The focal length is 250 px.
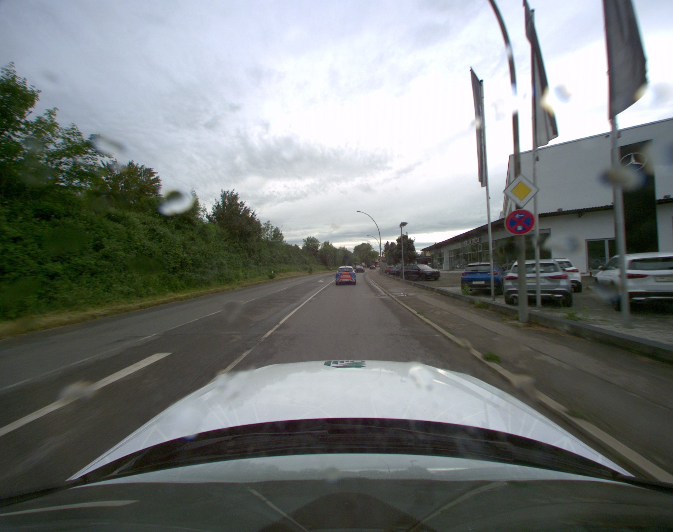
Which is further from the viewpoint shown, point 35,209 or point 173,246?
point 173,246

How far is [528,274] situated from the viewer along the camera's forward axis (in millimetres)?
8416

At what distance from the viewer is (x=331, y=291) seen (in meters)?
15.1

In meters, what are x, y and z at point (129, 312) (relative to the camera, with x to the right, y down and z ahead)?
(-8.22, 1.84, 9.78)

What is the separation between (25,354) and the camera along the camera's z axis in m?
4.79

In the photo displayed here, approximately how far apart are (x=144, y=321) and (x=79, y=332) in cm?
139

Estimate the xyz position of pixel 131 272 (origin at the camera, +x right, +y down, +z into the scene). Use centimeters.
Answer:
(-1082, 40, 1300)

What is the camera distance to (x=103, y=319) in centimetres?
855

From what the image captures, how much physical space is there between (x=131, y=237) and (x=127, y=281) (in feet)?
10.7

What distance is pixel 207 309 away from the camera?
31.2 feet

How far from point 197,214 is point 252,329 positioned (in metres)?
19.9

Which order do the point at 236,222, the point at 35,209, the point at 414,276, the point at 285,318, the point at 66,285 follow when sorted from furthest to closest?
the point at 236,222
the point at 414,276
the point at 35,209
the point at 66,285
the point at 285,318

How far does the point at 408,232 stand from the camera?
2845 centimetres

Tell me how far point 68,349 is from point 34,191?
12.3 meters

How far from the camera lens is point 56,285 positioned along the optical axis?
9603mm

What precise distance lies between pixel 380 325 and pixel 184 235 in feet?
61.0

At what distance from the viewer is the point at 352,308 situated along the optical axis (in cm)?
891

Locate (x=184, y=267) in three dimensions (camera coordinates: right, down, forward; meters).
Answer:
(-10.66, 0.18, 17.10)

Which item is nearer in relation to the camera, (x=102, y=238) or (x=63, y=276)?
(x=63, y=276)

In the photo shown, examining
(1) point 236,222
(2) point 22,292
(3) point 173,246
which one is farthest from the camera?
(1) point 236,222

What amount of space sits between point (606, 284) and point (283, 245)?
139 ft

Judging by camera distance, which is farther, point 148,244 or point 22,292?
point 148,244

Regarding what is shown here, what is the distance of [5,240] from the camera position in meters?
8.75
